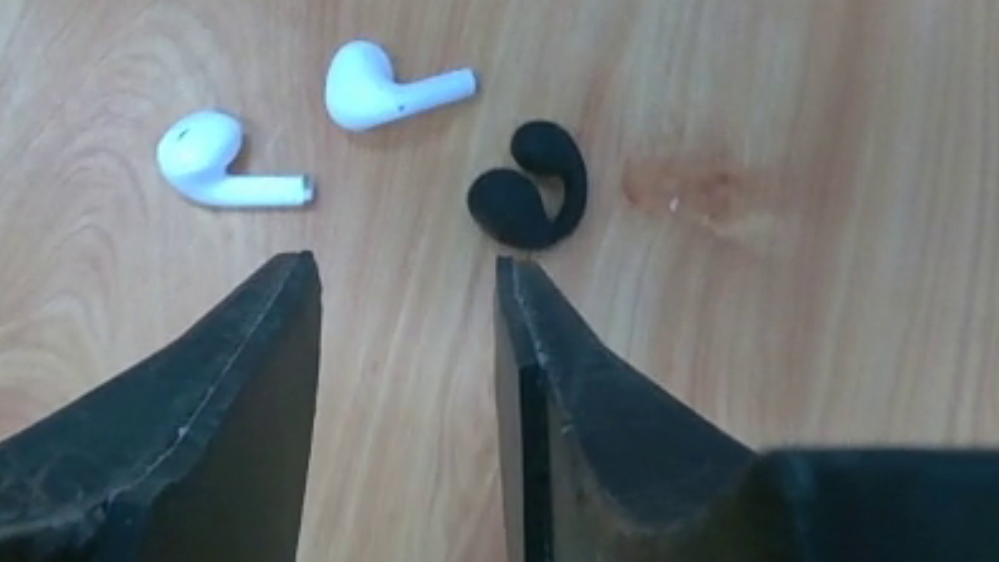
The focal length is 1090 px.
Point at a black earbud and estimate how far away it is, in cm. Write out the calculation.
Pixel: (512, 216)
Endpoints: (497, 237), (575, 144)
Size in the image = sqrt((575 - 497)^2 + (237 - 144)^2) = 121 px
Actual size: about 2.6 cm
Distance from the camera = focal length * actual size / size in the image = 1090 * 2.6 / 121 = 23.4 cm
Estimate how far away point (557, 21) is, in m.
0.239
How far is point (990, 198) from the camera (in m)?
0.235
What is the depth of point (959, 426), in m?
0.224
